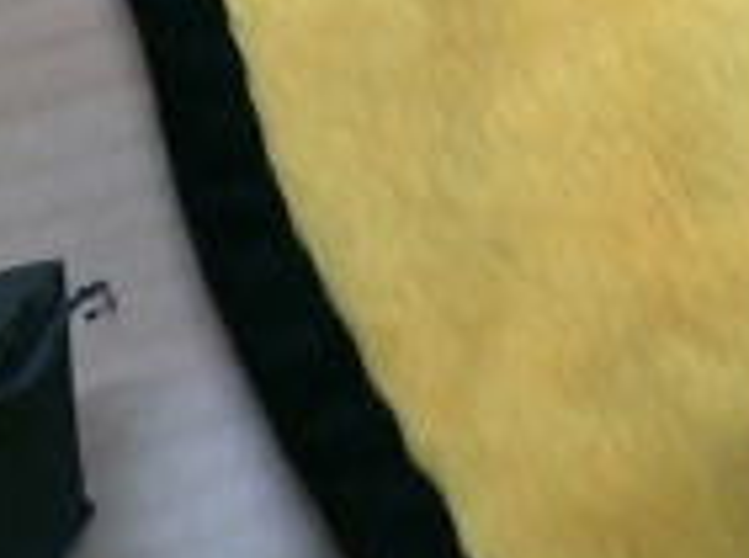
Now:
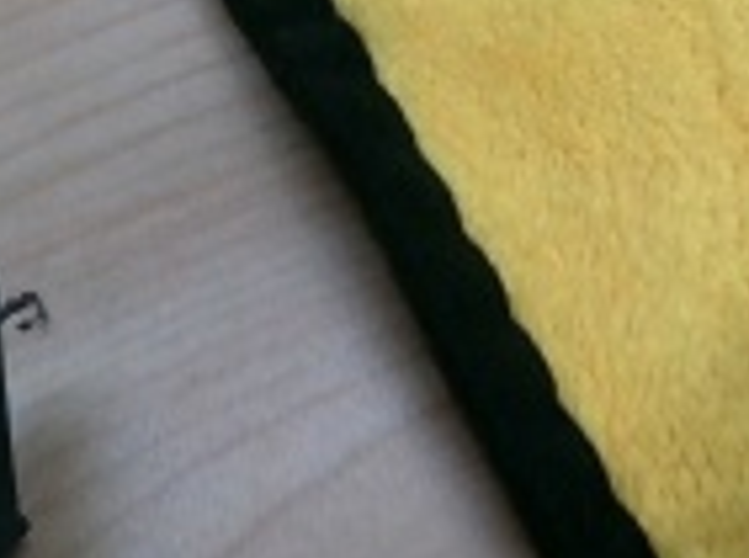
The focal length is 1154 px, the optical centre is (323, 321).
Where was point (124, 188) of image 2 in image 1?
out of view
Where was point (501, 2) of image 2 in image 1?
[608, 436]
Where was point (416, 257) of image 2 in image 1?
out of view
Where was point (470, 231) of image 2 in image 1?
out of view
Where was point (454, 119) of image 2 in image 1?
out of view
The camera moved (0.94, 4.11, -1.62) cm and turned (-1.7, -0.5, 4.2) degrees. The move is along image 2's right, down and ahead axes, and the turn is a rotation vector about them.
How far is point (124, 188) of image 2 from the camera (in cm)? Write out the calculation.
Match in image 1: out of view, so can't triangulate
Depth ≈ 11.7 cm
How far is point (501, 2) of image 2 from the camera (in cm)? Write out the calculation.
Match in image 1: (608, 436)
Lens distortion: small
With the camera's turn undone = (608, 436) rotated by (1.7, 0.5, -4.2) degrees = (624, 380)
Shift in y = 380 - 2 = 378 px
Pixels from centre = 380 - 321 = 59 px
Depth = (focal length × move down - pixels from centre × move ahead) / shift = (1154 × 4.11 - 59 × (-1.62)) / 378 = (4742.94 - (-95.58)) / 378 = 4838.52 / 378 = 12.8 cm
